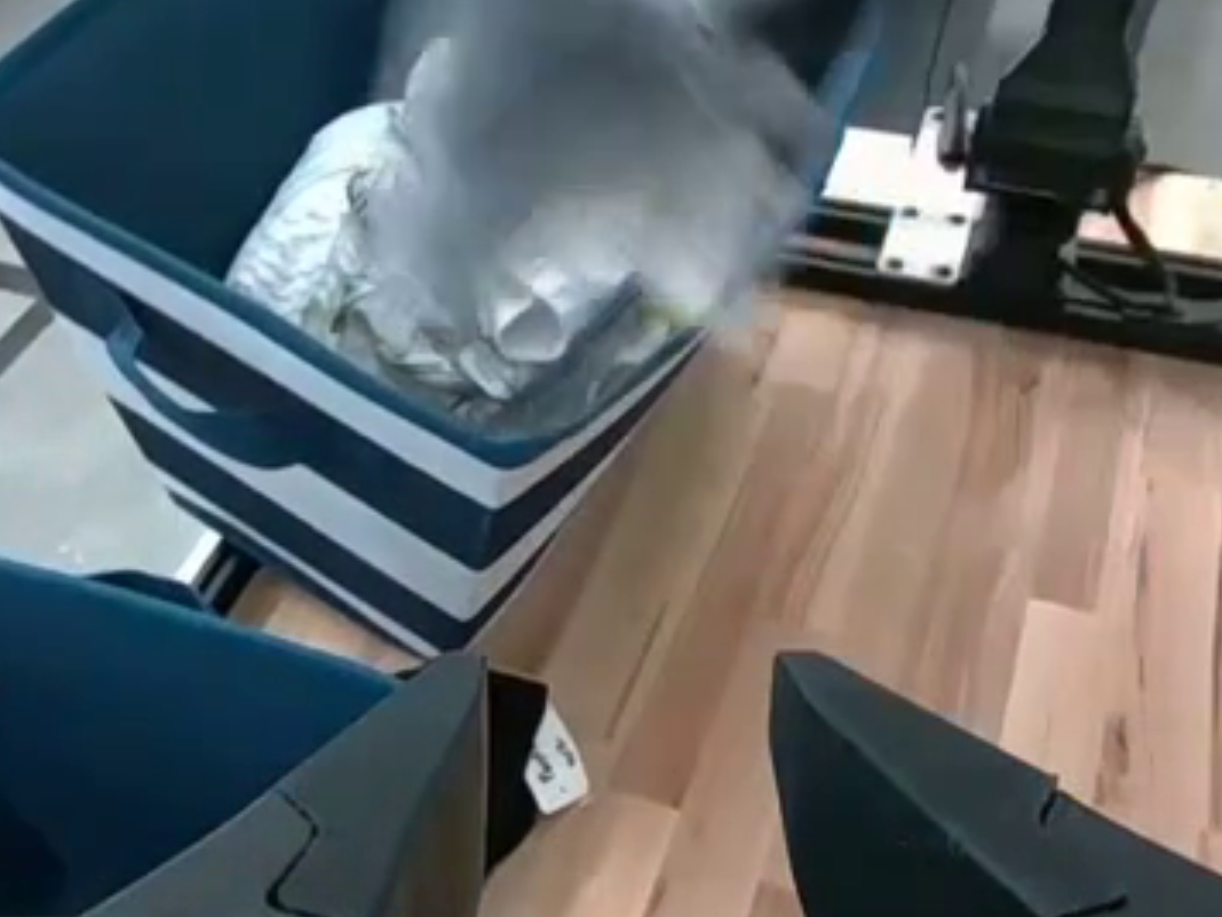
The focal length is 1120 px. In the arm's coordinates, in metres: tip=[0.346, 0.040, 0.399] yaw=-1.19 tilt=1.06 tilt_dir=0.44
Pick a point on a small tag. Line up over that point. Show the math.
Small tag: at (557, 781)
Spot straight below the gripper: below the image
Offset right in the image ≈ -0.051 m
Offset up in the image ≈ 0.196 m
Image right, in the arm's axes = (cos(yaw), sin(yaw)) = (cos(-1.19), sin(-1.19)) = (0.372, -0.928)
Image up, in the arm's axes = (-sin(yaw), cos(yaw)) = (0.928, 0.372)
Move = offset right × image right + offset up × image up = -0.051 × (0.372, -0.928) + 0.196 × (0.928, 0.372) = (0.163, 0.120) m
Goal = tip + move = (0.346, 0.040) + (0.163, 0.120) = (0.509, 0.160) m
Length of the move = √(0.163² + 0.120²) = 0.202 m
Lined up before moving (within 0.02 m)? 0.202 ≥ 0.02, so no
